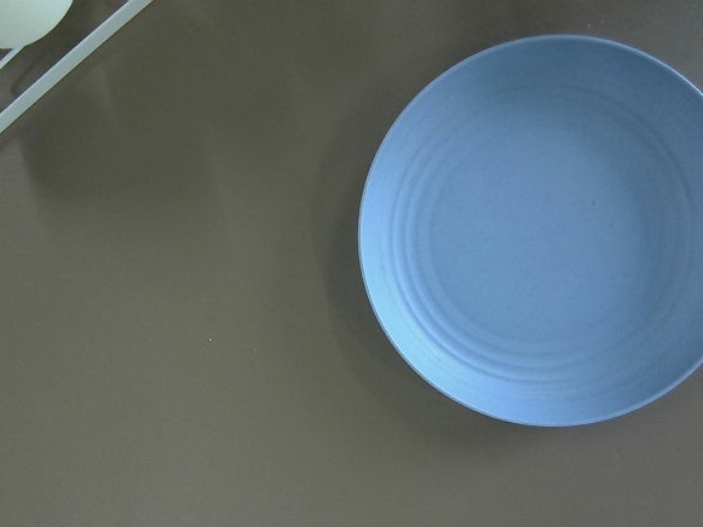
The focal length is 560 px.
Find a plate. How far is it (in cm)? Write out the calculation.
Position in the image: (531, 212)
Endpoints: (531, 38), (531, 423)
Size in the image = 423 − 38 = 385 px
Physical size ≈ 22.7 cm
Distance from the camera = focal length × physical size ÷ size in the image = 560 × 22.7 ÷ 385 = 33.0 cm
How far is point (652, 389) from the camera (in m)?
0.335
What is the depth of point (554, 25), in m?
0.345
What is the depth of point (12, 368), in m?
0.381
